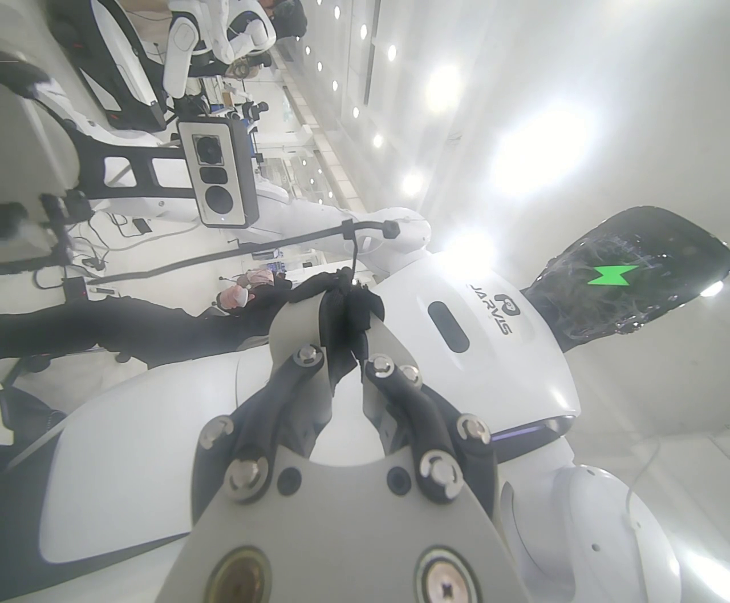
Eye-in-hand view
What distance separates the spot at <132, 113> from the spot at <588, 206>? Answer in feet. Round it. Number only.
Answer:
13
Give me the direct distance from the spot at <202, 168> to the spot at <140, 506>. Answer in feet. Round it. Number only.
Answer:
1
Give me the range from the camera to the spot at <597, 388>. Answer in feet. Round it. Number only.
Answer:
10
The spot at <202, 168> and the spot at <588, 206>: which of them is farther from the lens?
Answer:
spot at <588, 206>
